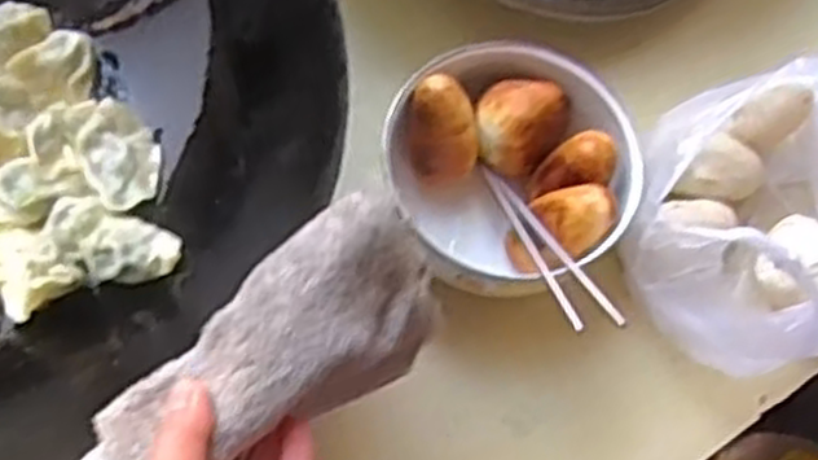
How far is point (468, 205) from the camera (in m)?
0.691
